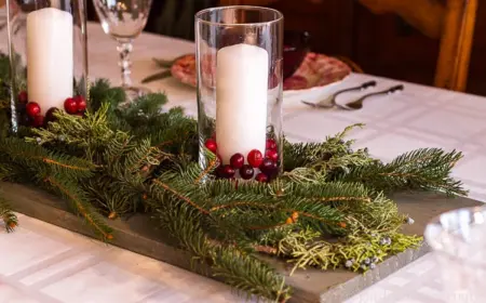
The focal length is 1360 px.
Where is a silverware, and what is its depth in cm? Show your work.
Position in the image: (333, 96)
Edge pixels: (306, 104), (375, 81)
Span in the image = √((375 - 306)² + (104 - 81)²) = 73 px
True span ≈ 11.1 cm
Distance = focal length × true span / span in the image = 1360 × 11.1 / 73 = 206.8 cm
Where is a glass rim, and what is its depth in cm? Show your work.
Position in the image: (239, 24)
Edge pixels: (196, 15), (283, 16)
Span in the image = √((283 - 196)² + (16 - 15)²) = 87 px
True span ≈ 10.1 cm
Distance = focal length × true span / span in the image = 1360 × 10.1 / 87 = 157.9 cm
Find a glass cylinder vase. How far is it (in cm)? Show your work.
Position in the image: (241, 89)
Edge pixels: (237, 7), (245, 178)
Span in the image = √((245 - 237)² + (178 - 7)²) = 171 px
True span ≈ 19.8 cm
Distance = focal length × true span / span in the image = 1360 × 19.8 / 171 = 157.5 cm
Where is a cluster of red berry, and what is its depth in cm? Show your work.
Position in the image: (253, 162)
Edge pixels: (206, 147), (278, 165)
Span in the image = √((278 - 206)² + (165 - 147)²) = 74 px
True span ≈ 8.5 cm
Distance = focal length × true span / span in the image = 1360 × 8.5 / 74 = 156.2 cm
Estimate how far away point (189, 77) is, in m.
2.143
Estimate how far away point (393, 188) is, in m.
1.620
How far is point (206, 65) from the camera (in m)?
1.572
